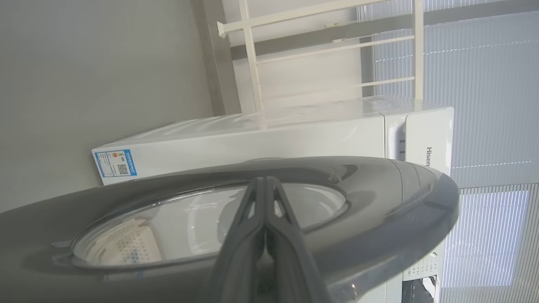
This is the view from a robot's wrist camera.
Query: Looking at the blue sticker near (115, 164), how wide is it? Reply in plain English.
Result: The true width of the blue sticker near (115, 164) is 6.7 cm.
Query: please estimate depth for the blue sticker near (115, 164)
Reply in plain English.
Result: The blue sticker near (115, 164) lies at roughly 61.0 cm from the camera.
